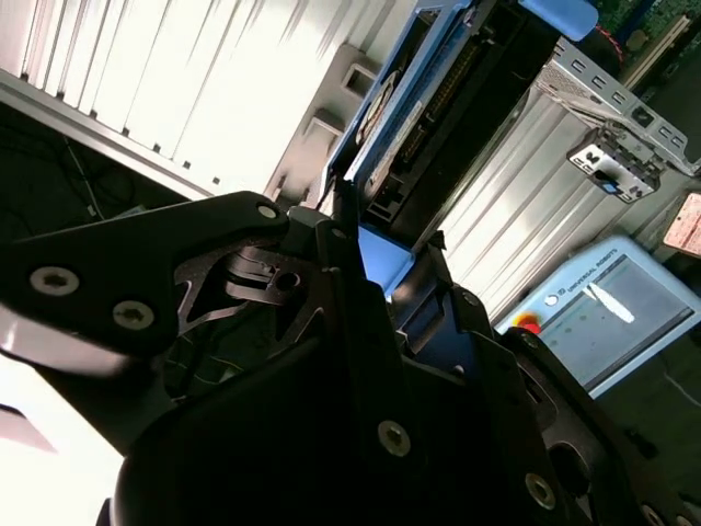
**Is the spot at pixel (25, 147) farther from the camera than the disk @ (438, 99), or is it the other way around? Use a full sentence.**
Given the spot at pixel (25, 147) and the disk @ (438, 99), the farther one from the lens is the spot at pixel (25, 147).

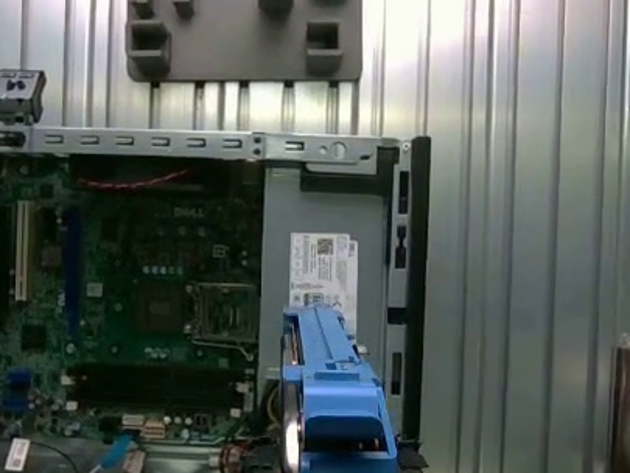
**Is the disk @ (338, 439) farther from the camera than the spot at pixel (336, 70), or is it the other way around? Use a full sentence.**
Given the disk @ (338, 439) and the spot at pixel (336, 70), the farther one from the lens is the spot at pixel (336, 70).

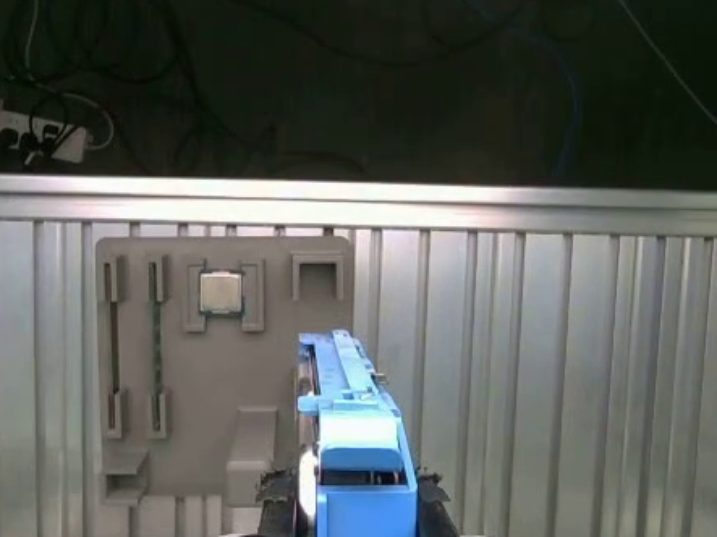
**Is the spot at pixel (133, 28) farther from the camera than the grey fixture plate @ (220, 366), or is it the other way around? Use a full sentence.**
Given the spot at pixel (133, 28) and the grey fixture plate @ (220, 366), the farther one from the lens is the spot at pixel (133, 28).

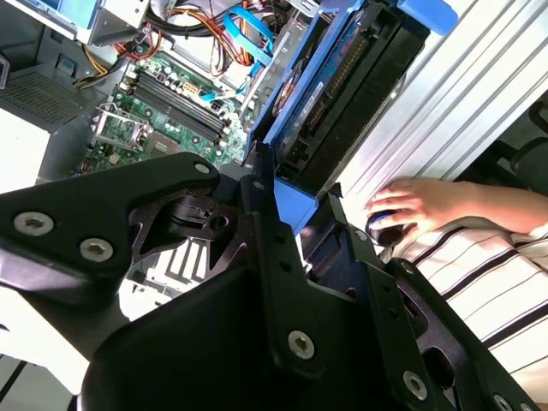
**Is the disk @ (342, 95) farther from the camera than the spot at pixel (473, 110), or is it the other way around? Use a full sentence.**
Given the disk @ (342, 95) and the spot at pixel (473, 110), the farther one from the lens is the spot at pixel (473, 110).

